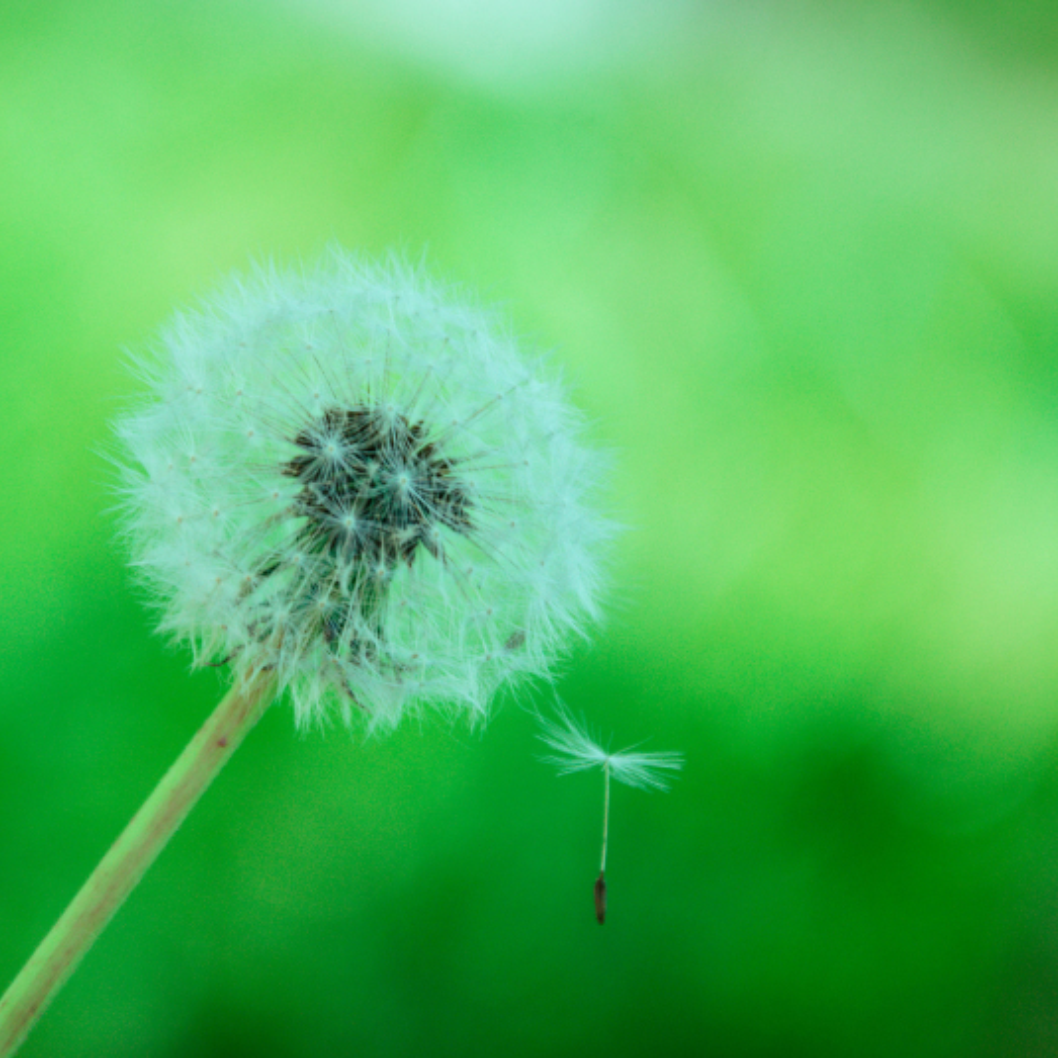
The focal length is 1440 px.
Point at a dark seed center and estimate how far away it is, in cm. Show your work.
Location: (372, 491)
Edges: (295, 436), (465, 532)
Span in the image = √((465 − 295)² + (532 − 436)²) = 195 px
Physical span ≈ 1.3 cm
Distance from the camera = focal length × physical span ÷ span in the image = 1440 × 1.3 ÷ 195 = 9.6 cm
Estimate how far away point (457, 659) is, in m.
0.100
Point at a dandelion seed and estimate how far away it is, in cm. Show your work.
Location: (614, 774)
Edges: (564, 708), (608, 922)
Span in the image = √((608 − 564)² + (922 − 708)²) = 218 px
Physical span ≈ 1.8 cm
Distance from the camera = focal length × physical span ÷ span in the image = 1440 × 1.8 ÷ 218 = 11.9 cm
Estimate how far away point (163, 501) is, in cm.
10.2
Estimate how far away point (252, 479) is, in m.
0.099
